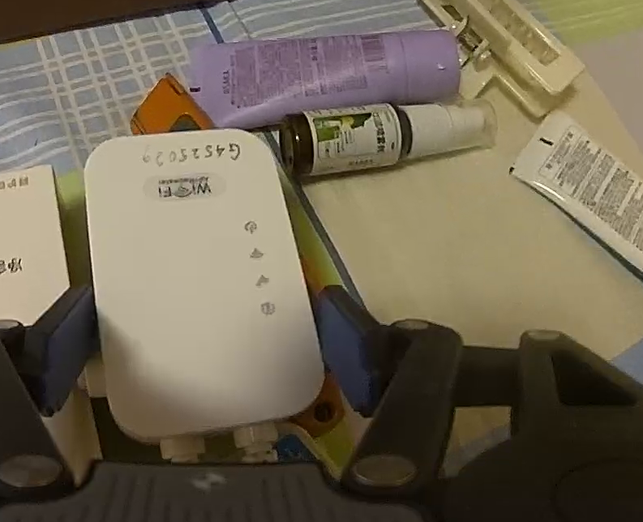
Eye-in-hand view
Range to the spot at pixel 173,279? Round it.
15 centimeters
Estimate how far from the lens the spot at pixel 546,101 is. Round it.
26 centimeters
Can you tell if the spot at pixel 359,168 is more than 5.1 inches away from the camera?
Yes
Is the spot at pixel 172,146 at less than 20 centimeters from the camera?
Yes
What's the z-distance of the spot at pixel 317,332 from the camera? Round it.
15 centimeters
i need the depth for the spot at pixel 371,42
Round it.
23 centimeters
